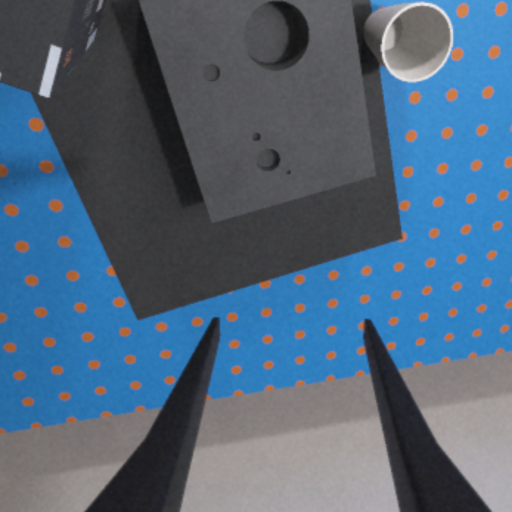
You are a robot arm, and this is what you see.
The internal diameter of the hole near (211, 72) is 13 millimeters.
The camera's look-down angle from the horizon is 59°.
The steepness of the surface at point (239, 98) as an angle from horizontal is 0°.
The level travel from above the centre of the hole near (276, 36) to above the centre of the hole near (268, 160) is 100 millimeters.
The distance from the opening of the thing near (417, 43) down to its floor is 73 millimeters.
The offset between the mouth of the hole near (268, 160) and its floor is 11 millimeters.
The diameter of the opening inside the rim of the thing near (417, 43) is 56 millimeters.
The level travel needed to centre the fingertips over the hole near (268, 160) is 60 millimeters.
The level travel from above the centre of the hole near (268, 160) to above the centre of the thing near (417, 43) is 151 millimeters.
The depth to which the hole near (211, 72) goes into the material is 6 millimeters.
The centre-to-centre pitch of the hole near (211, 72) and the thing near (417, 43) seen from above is 164 millimeters.
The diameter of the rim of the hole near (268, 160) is 20 millimeters.
